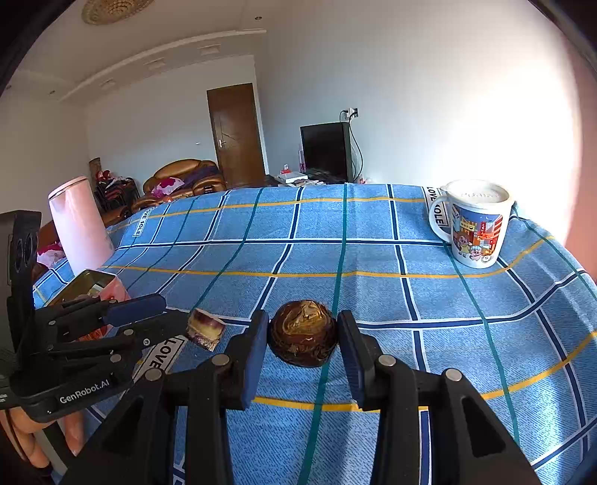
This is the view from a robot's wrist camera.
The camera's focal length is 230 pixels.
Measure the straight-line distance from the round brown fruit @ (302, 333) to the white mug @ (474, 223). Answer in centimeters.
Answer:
23.7
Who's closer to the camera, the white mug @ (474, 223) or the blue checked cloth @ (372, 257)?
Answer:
white mug
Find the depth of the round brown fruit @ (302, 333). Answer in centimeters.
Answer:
10.8
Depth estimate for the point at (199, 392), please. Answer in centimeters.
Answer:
6.1
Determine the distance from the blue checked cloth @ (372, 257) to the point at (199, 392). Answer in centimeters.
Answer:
26.4
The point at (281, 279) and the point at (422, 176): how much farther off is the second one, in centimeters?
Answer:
81.1
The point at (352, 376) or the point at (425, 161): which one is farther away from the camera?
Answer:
point at (425, 161)
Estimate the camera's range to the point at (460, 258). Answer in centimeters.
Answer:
25.4
